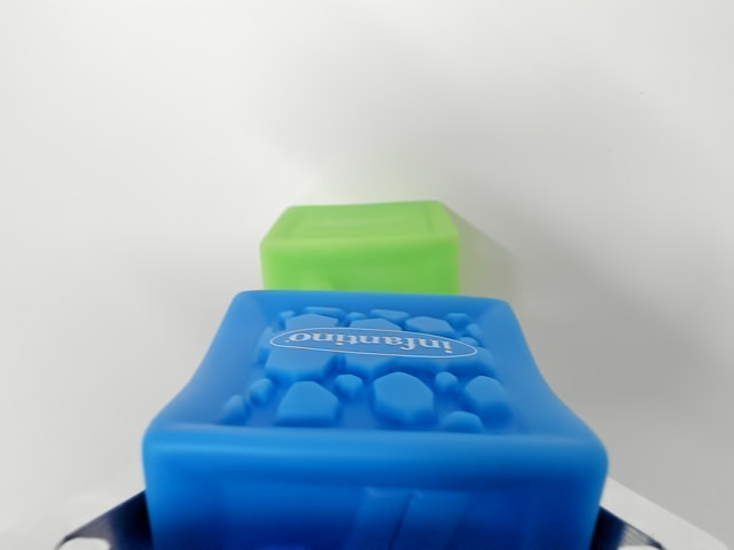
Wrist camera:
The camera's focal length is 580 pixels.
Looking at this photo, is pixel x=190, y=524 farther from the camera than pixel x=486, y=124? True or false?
False
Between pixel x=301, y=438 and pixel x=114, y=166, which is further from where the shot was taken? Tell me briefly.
I think pixel x=114, y=166.
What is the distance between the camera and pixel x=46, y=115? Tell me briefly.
It's roughly 19.9 centimetres from the lens.
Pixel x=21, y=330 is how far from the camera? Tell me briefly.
It's 22.0 centimetres away.
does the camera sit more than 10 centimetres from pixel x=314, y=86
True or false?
True
